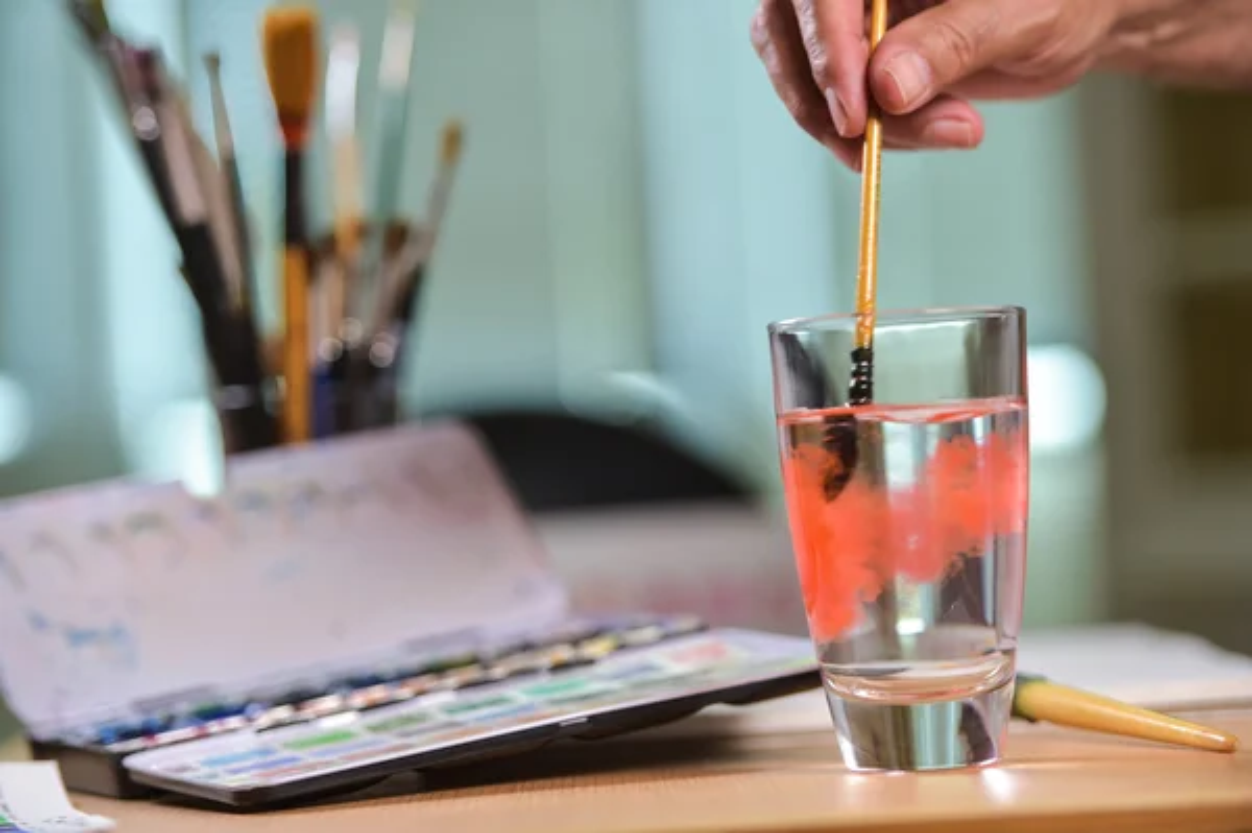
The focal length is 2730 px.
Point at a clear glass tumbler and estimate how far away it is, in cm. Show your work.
Position in the image: (908, 525)
Opposite edges: (896, 312), (925, 767)
Size in pixels = √((925 - 896)² + (767 - 312)²) = 456 px
True size ≈ 12.3 cm
Depth = focal length × true size / size in pixels = 2730 × 12.3 / 456 = 73.6 cm
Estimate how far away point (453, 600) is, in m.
1.00
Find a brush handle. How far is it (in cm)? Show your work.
Position in the image: (297, 307)
Opposite edges: (295, 149), (297, 441)
Size in pixels = √((297 - 295)² + (441 - 149)²) = 292 px
True size ≈ 11.8 cm
Depth = focal length × true size / size in pixels = 2730 × 11.8 / 292 = 110.3 cm
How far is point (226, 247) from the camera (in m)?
1.07
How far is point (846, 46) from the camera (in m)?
0.79
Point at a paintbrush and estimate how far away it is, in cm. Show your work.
Position in the image: (343, 230)
Opposite edges: (334, 431), (347, 26)
Size in pixels = √((347 - 334)² + (431 - 26)²) = 405 px
True size ≈ 17.2 cm
Depth = focal length × true size / size in pixels = 2730 × 17.2 / 405 = 115.9 cm
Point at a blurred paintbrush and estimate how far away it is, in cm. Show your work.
Position in the image: (1111, 717)
Opposite edges: (1015, 694), (1238, 744)
Size in pixels = √((1238 - 1015)² + (744 - 694)²) = 229 px
True size ≈ 6.4 cm
Depth = focal length × true size / size in pixels = 2730 × 6.4 / 229 = 76.3 cm
